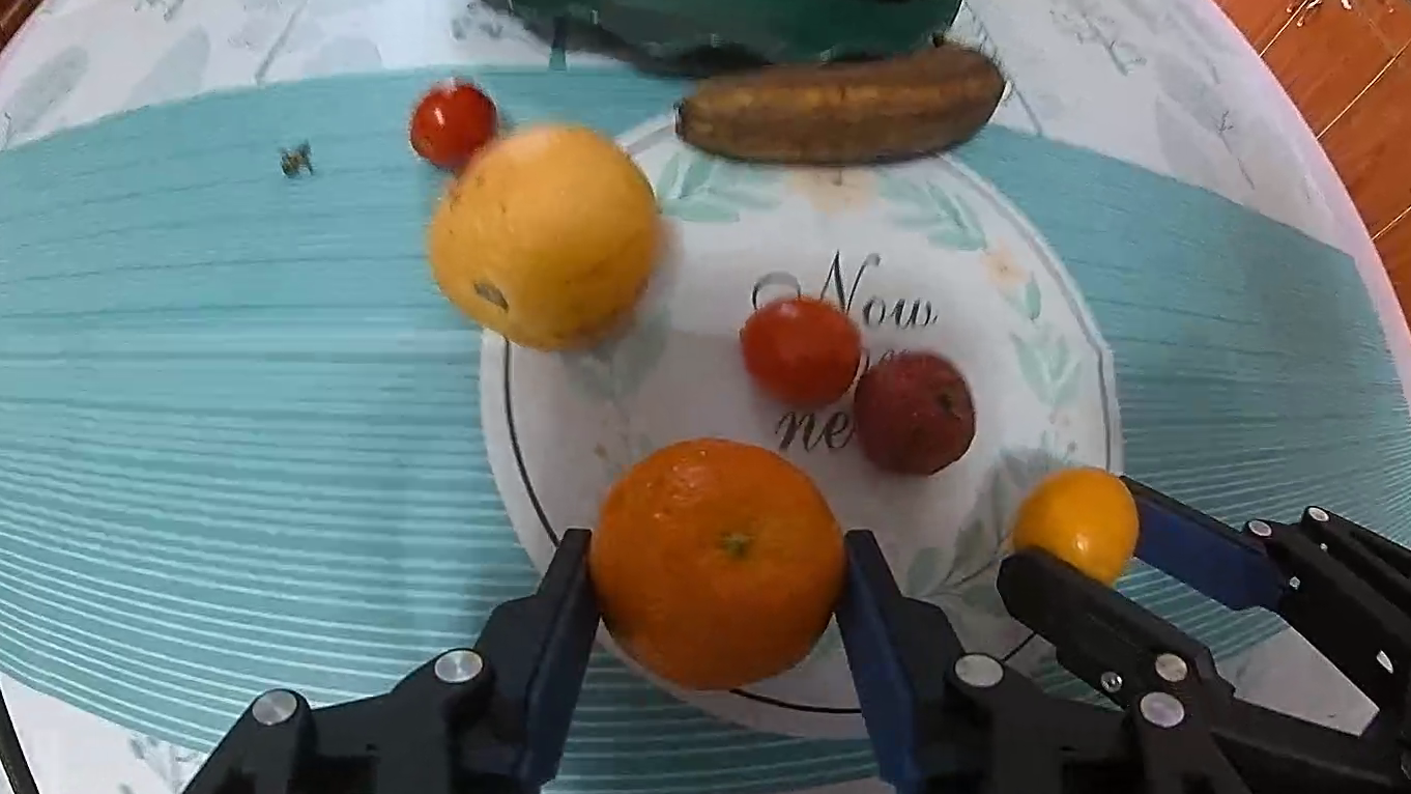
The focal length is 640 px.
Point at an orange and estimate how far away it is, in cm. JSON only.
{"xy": [719, 562], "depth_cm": 9.8}
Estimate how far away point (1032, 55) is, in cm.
27.3
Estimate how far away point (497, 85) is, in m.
0.199
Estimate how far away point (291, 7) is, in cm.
20.5
